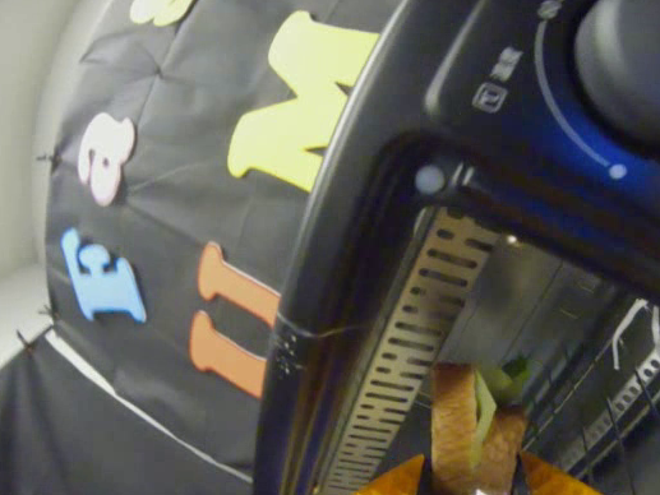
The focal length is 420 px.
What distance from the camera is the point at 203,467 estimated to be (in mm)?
911

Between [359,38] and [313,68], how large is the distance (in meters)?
0.092

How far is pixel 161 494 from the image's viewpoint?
2.691 feet

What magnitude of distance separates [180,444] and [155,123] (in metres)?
0.900

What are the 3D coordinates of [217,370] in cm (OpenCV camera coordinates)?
(-26.4, 29.2, 87.3)

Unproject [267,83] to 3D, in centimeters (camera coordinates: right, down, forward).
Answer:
(-13.2, -33.0, 69.2)

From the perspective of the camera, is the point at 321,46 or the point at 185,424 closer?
the point at 321,46

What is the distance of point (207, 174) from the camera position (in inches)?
31.25

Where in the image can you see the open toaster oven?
(539,161)

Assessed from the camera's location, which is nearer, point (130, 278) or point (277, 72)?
point (277, 72)

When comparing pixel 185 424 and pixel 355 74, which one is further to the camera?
pixel 185 424

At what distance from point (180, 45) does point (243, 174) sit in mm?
431

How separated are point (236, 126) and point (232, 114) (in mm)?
33

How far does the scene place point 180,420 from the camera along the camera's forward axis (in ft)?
3.207

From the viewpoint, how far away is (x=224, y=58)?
2.436 ft

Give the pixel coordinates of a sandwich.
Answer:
[472,466]

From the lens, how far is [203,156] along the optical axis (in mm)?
795

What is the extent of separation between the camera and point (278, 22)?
664mm

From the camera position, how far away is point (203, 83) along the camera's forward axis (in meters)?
0.778
